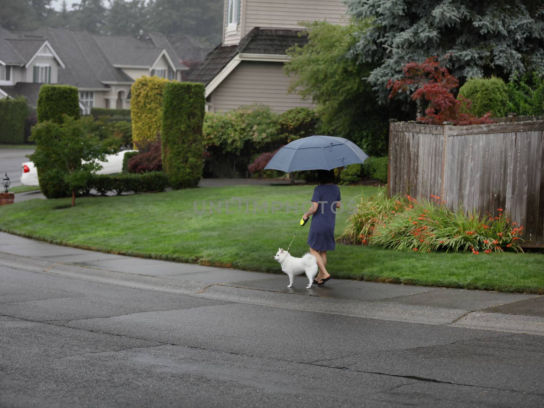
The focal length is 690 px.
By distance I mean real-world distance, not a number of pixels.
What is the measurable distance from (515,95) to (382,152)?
6.22 metres

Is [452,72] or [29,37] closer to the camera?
[452,72]

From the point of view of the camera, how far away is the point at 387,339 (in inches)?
293

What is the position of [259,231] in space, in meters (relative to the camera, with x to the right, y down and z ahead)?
(-0.26, 0.57, 14.32)

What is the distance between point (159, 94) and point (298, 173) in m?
10.9

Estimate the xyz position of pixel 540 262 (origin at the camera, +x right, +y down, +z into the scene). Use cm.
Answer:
(407, 88, 1047)

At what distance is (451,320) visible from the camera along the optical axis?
8.16 meters

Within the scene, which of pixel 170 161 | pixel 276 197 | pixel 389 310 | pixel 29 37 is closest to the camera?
pixel 389 310

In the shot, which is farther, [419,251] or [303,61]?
[303,61]

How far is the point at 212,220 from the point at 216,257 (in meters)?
3.84

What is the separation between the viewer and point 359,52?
22440 mm

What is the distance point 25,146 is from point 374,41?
116 feet

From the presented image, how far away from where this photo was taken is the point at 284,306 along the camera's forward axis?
9.23m

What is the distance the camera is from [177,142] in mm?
22939

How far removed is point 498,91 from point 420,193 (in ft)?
19.8

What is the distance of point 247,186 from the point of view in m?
22.8

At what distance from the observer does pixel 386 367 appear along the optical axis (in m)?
6.42

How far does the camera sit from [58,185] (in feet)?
71.9

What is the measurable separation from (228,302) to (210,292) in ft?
2.25

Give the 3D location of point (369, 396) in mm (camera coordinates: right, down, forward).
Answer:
(796, 1569, 5622)

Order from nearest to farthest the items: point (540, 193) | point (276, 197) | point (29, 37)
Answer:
point (540, 193) → point (276, 197) → point (29, 37)

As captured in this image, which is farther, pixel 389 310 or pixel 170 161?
pixel 170 161

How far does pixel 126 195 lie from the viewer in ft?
71.2
